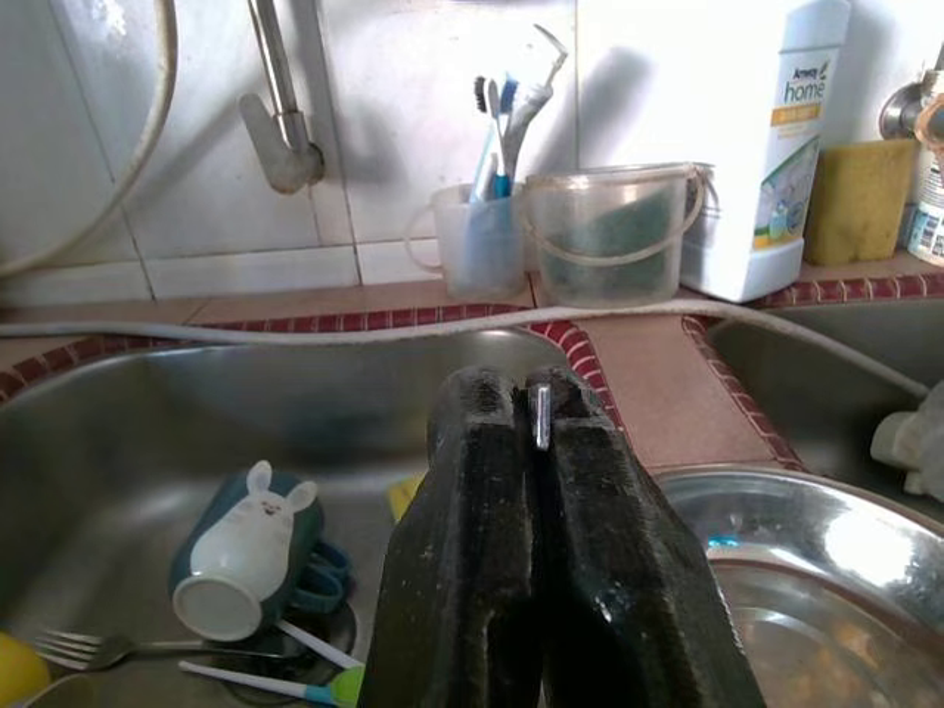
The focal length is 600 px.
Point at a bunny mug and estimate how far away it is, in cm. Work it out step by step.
Position in the image: (254, 559)
Endpoints: (169, 576), (321, 528)
Apparent size = √((321 − 169)² + (576 − 528)²) = 159 px
Physical size ≈ 10.1 cm
Distance from the camera = focal length × physical size / apparent size = 600 × 10.1 / 159 = 38.1 cm
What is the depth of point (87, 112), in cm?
46.3
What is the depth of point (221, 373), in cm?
46.4
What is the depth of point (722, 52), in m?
0.378
